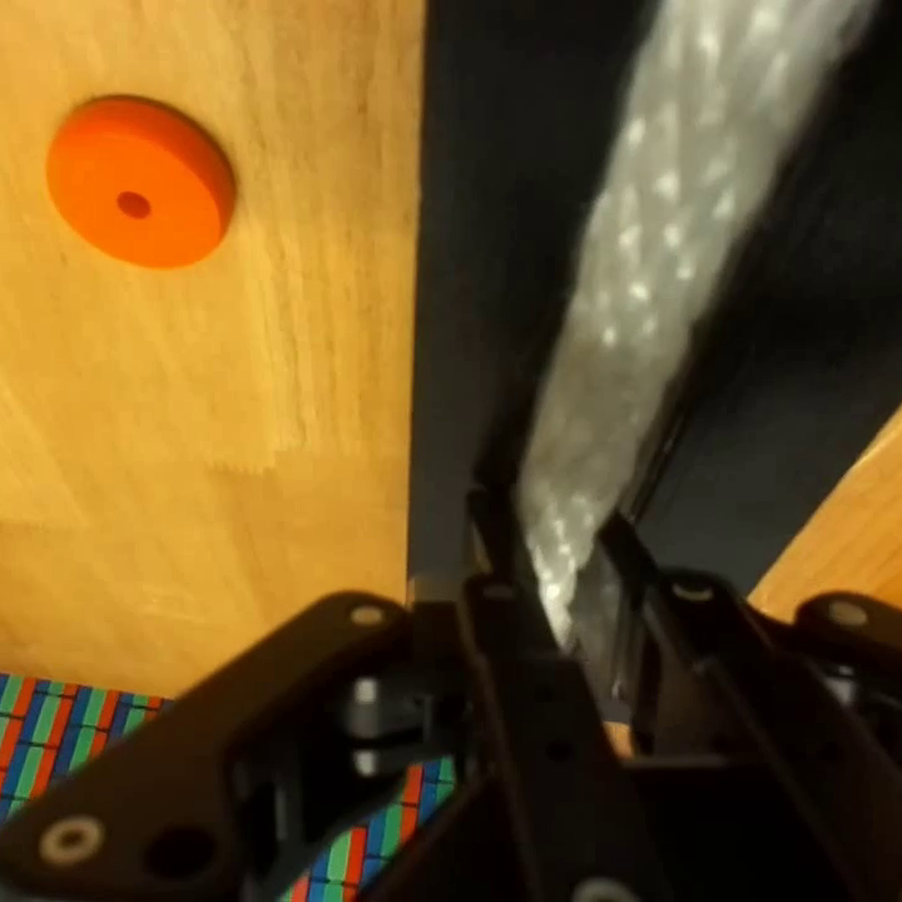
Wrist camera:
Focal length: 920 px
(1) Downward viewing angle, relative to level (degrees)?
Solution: 33
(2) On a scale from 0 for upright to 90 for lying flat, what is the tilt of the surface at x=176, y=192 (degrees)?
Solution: 87
